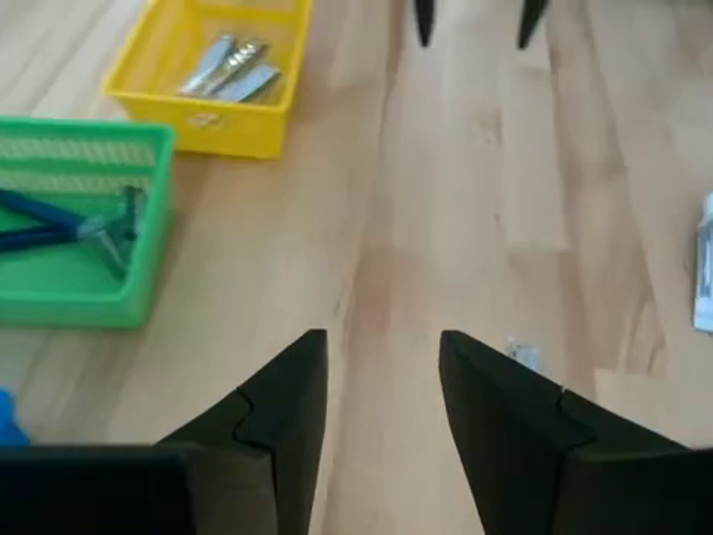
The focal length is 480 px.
what's the x/y/z offset of the small silvery tube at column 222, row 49 from the fingertips in cm? camera axes: x right, y down, z forward (-10.5, -19.5, 26.8)
